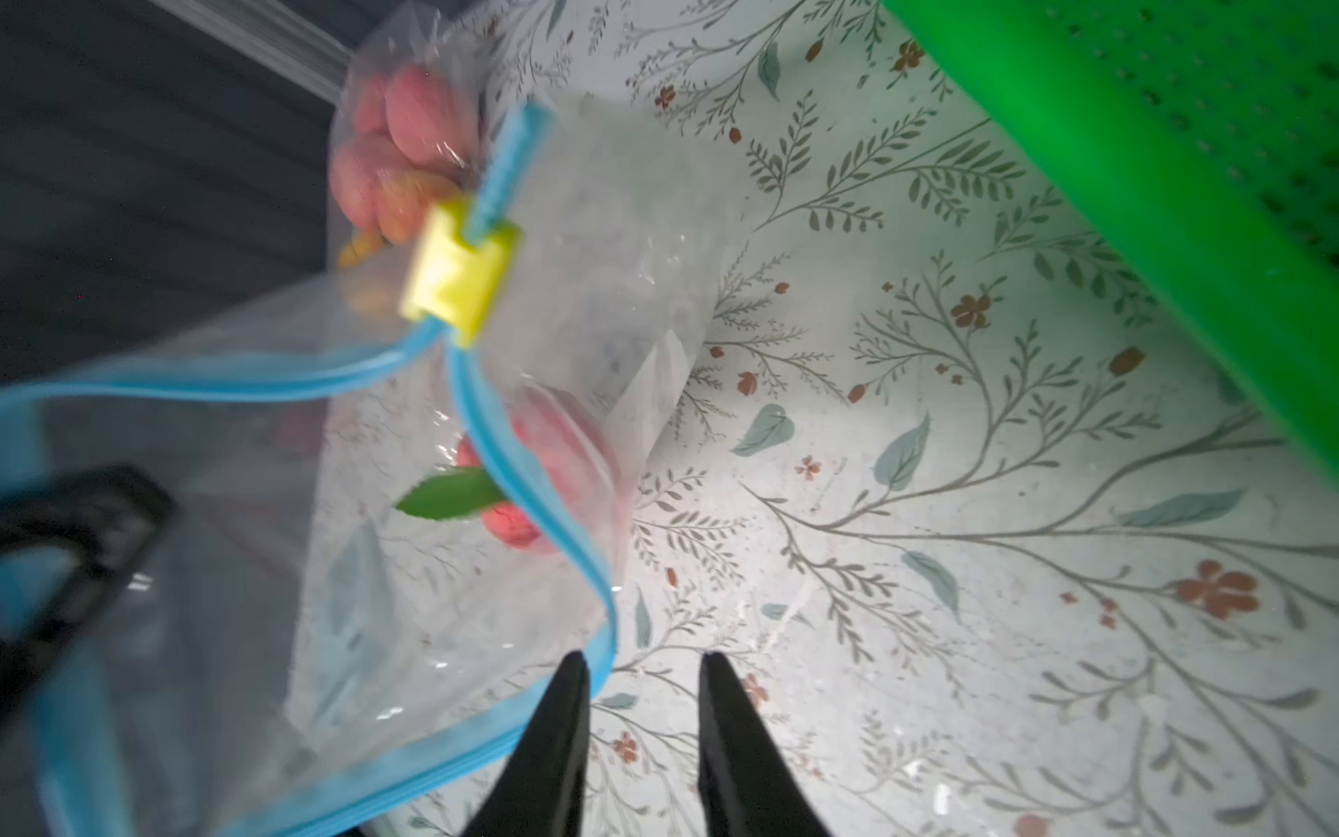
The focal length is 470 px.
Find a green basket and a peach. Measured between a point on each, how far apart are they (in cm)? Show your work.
Green basket: pixel (1169, 106), depth ≈ 15.4 cm
Peach: pixel (429, 111), depth ≈ 36.3 cm
Offset across the image ≈ 36.2 cm
Depth offset = 36.3 − 15.4 = 20.9 cm
Total distance = √(offset across the image² + depth offset²) = √(36.2² + 20.9²) = 41.8 cm
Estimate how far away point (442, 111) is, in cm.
36.5
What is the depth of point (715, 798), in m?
0.08
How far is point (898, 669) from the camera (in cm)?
18.6
